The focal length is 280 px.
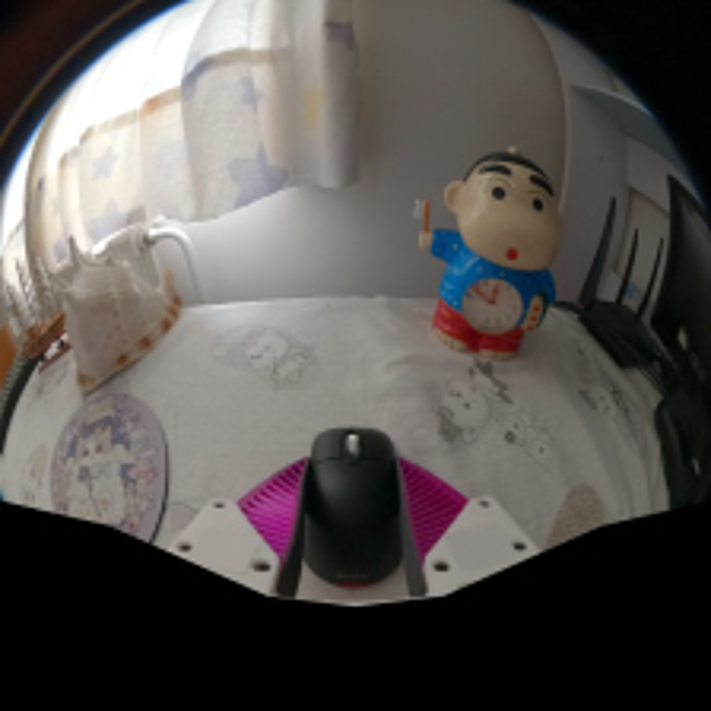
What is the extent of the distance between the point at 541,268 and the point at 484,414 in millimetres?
146

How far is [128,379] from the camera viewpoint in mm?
255

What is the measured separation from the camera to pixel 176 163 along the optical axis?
0.319 m

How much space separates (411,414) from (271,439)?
12.3 cm

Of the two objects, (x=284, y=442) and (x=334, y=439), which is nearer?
(x=334, y=439)

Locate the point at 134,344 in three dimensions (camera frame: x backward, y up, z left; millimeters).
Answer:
(-278, 13, 291)

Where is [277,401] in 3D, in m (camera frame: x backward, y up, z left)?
(-0.248, -0.044, 0.072)

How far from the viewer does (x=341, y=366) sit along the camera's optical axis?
28.2 cm

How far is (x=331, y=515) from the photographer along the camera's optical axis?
0.392 feet

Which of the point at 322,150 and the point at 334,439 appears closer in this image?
the point at 334,439

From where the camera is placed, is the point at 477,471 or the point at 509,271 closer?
the point at 477,471

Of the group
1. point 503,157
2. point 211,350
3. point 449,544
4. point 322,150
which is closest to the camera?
point 449,544

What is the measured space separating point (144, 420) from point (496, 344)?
0.388 m

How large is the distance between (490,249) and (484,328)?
9.3cm

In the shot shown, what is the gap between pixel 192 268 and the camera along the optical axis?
51.6 centimetres

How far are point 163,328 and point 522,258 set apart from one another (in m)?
0.431

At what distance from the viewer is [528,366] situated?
28.2 cm

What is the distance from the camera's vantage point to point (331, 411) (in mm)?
243

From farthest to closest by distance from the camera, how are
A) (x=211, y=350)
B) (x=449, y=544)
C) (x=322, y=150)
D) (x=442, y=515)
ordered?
(x=322, y=150), (x=211, y=350), (x=442, y=515), (x=449, y=544)

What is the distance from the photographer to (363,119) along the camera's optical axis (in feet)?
1.214

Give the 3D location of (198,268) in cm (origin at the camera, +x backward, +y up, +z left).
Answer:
(-54.5, 19.8, 36.3)

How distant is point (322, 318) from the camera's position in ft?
1.119

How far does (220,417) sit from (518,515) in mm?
273
